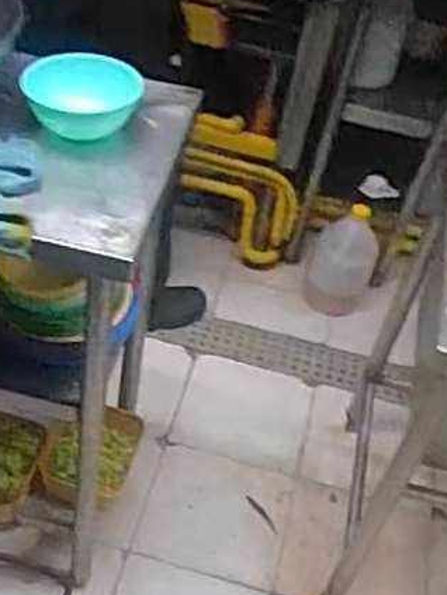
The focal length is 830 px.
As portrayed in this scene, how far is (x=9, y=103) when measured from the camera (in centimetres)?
103.6

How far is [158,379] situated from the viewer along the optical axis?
1.91 meters

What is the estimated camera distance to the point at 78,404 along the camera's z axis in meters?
1.19

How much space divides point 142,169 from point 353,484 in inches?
37.88

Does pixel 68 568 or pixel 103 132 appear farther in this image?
pixel 68 568

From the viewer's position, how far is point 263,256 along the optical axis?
2.23 metres

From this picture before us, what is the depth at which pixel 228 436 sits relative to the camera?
72.53 inches

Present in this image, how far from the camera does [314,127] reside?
2.13m

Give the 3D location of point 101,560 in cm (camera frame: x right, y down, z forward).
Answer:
(-23.7, 51.4, 156.2)

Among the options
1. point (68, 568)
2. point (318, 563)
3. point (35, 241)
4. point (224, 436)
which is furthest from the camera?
point (224, 436)

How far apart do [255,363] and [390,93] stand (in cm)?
66.9

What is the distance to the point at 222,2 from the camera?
1.86 meters

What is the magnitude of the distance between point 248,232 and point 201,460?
0.67m

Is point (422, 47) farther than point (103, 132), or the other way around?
point (422, 47)

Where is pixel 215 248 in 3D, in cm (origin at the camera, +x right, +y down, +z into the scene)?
(-2.3, -12.4, 226.2)

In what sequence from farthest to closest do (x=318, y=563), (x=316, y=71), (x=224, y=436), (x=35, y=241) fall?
(x=316, y=71)
(x=224, y=436)
(x=318, y=563)
(x=35, y=241)

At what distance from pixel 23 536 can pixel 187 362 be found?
692mm

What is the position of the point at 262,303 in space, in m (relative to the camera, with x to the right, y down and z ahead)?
(0.100, 0.020, 2.237)

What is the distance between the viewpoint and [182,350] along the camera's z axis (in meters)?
2.00

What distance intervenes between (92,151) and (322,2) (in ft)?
3.22

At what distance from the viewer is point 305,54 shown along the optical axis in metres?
1.99

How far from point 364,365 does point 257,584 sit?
2.201 feet
